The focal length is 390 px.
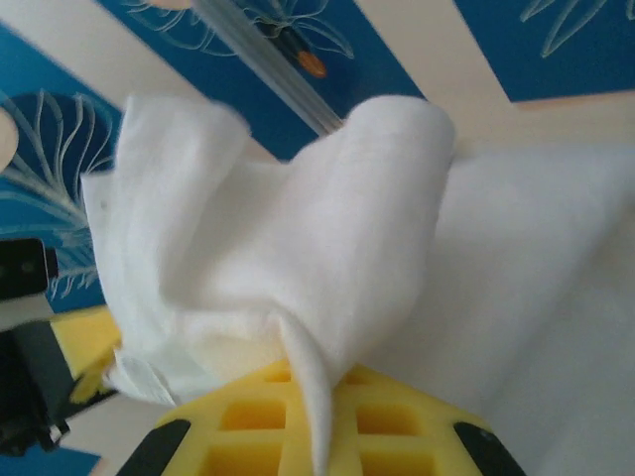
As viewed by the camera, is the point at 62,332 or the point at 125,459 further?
the point at 125,459

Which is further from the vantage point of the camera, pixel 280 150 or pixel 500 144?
pixel 280 150

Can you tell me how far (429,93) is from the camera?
1.809ft

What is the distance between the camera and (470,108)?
528mm

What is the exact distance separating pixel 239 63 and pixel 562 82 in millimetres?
509

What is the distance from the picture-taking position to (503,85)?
0.459 metres

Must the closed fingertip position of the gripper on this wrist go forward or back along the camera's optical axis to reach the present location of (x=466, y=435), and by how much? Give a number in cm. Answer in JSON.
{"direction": "back", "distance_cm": 3.4}

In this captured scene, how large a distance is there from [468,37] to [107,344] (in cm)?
45.2

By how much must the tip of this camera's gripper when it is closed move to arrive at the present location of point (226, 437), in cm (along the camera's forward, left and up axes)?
(-3.4, 1.5, 0.3)

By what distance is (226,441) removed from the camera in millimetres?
59

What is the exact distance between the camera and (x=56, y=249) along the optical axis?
0.603 metres

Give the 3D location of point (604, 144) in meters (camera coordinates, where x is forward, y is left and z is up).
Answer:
(0.447, -0.335, 0.109)

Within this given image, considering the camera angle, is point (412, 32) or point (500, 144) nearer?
point (412, 32)

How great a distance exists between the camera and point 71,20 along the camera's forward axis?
561mm

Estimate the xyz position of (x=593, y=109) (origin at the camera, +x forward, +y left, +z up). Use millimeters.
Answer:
(414, -299, 138)

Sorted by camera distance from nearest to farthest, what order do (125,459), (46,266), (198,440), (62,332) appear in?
(198,440)
(62,332)
(46,266)
(125,459)

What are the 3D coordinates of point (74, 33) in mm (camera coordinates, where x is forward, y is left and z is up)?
(565, 352, 300)

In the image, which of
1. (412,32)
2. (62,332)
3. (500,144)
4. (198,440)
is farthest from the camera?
(500,144)

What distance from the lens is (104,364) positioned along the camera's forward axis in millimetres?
222

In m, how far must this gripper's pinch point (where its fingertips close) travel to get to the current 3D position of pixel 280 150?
0.709

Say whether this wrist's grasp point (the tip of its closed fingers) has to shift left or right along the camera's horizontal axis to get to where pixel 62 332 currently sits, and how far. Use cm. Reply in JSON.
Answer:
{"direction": "left", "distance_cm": 14.1}

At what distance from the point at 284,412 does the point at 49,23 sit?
27.31 inches

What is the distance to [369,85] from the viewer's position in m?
0.622

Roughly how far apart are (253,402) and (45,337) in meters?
0.201

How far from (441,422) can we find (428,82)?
1.792 ft

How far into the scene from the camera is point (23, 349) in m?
0.222

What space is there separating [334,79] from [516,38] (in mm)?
332
